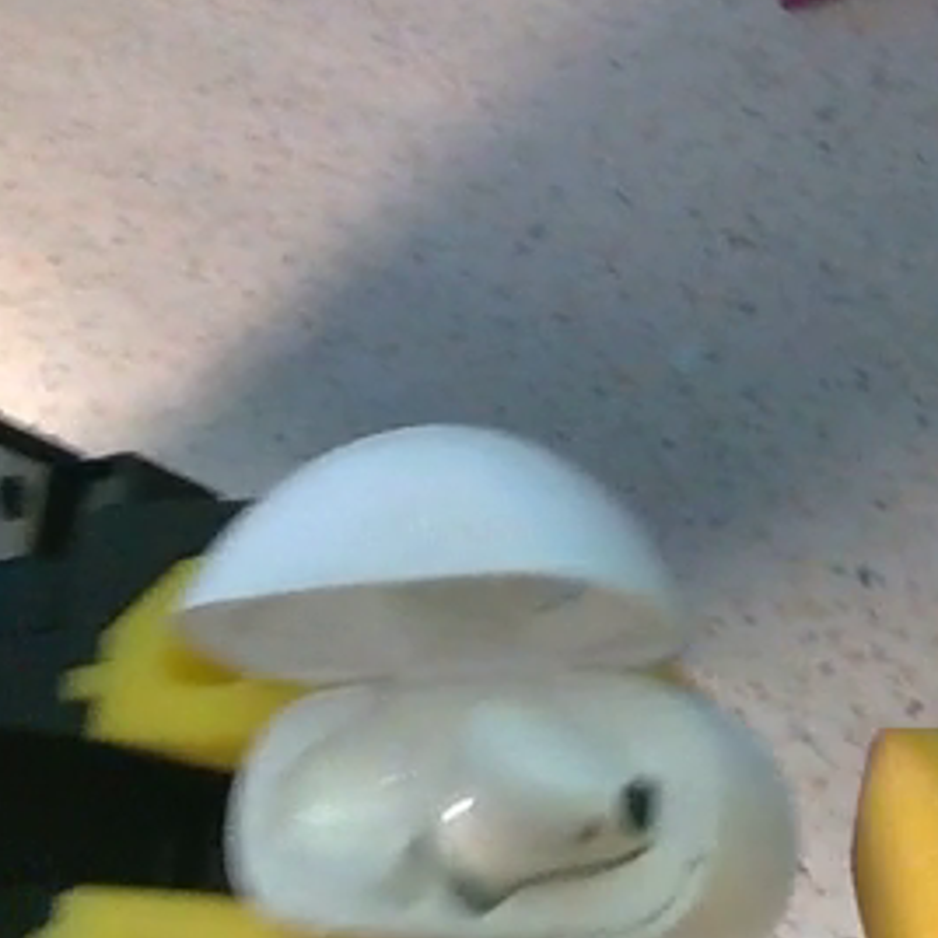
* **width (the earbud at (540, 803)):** 15 millimetres
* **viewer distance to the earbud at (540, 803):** 103 millimetres
